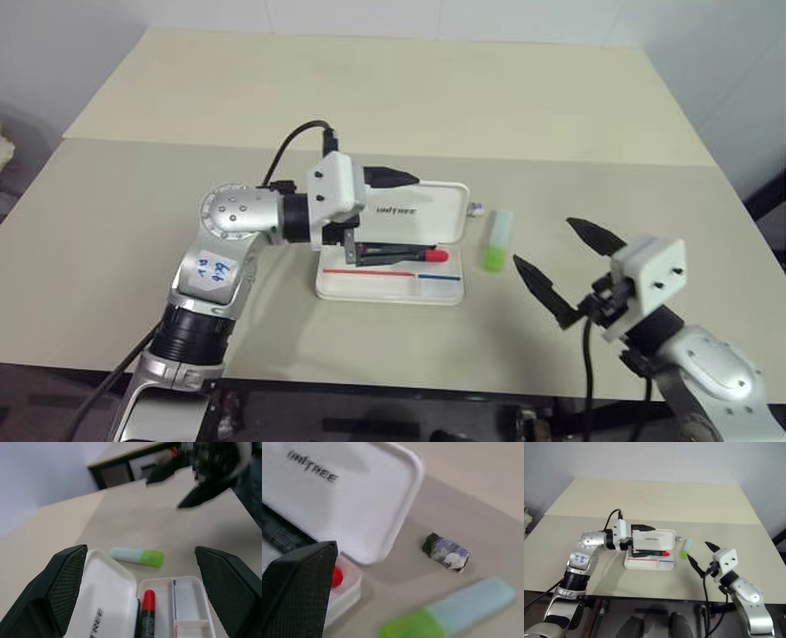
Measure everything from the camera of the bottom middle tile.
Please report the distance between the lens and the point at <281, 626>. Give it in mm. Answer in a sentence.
The estimated depth of the point at <281, 626> from the camera is 66 mm.

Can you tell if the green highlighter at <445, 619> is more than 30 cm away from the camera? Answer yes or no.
No.

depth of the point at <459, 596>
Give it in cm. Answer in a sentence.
Relative to the camera, the point at <459, 596> sits at a depth of 22.6 cm.

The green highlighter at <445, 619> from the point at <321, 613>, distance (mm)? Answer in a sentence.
The distance of the green highlighter at <445, 619> from the point at <321, 613> is about 128 mm.

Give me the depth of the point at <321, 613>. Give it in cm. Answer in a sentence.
Seen from the camera, the point at <321, 613> lies at a depth of 9.0 cm.

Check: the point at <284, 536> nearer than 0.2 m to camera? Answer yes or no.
No.

